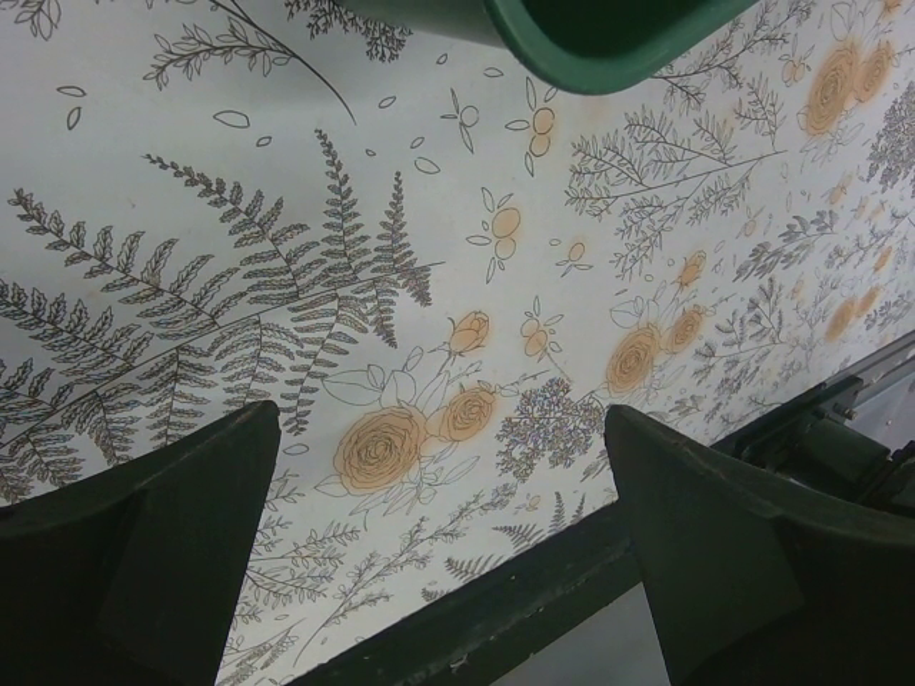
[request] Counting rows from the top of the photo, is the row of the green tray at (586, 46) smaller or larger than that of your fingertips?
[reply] Smaller.
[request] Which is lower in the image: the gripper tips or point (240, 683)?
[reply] Point (240, 683).
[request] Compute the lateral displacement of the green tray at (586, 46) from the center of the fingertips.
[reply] Right 1 in.
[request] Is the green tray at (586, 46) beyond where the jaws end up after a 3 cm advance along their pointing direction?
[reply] No.
